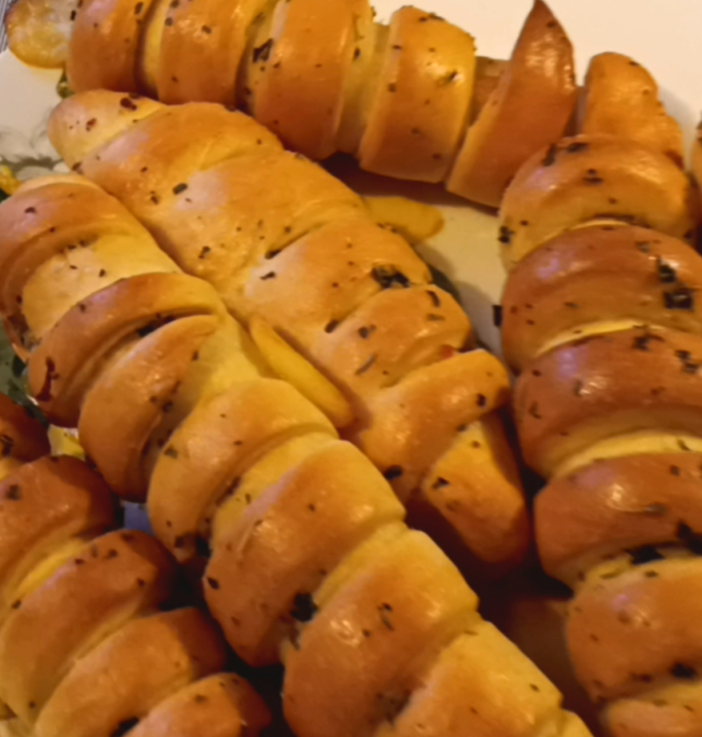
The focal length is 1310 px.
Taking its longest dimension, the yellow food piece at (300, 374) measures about 0.034 m.
